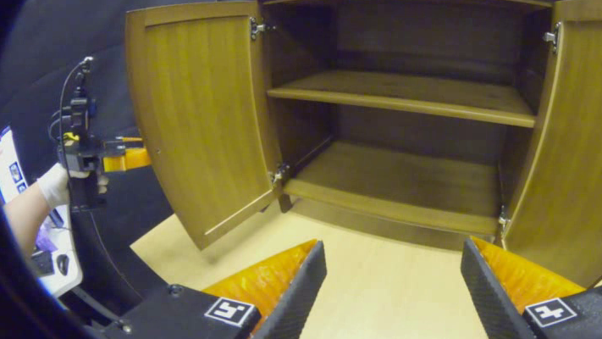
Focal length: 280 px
Prompt: How far does the camera sit from pixel x=237, y=37, in centimetres? Answer in JSON.
Response: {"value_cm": 46}

Prompt: What's the camera's distance to pixel x=402, y=72, in centimetres? Answer in JSON.
Response: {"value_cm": 61}

Prompt: What is the depth value of pixel x=518, y=104, in centimetres? Answer in JSON.
Response: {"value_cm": 35}

Prompt: Work out how far pixel x=229, y=9 is from the camera's viewpoint. [centimetres] Answer in JSON.
Response: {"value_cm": 41}

Prompt: Give me the depth of pixel x=539, y=220. [centimetres] Answer in JSON.
Response: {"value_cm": 28}

